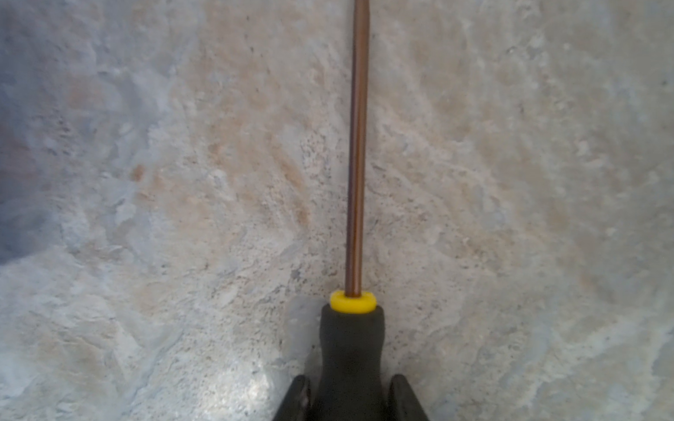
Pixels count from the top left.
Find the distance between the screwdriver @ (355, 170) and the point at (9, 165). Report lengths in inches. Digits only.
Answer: 4.4
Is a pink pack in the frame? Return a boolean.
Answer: false
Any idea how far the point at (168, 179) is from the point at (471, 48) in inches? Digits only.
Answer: 4.0
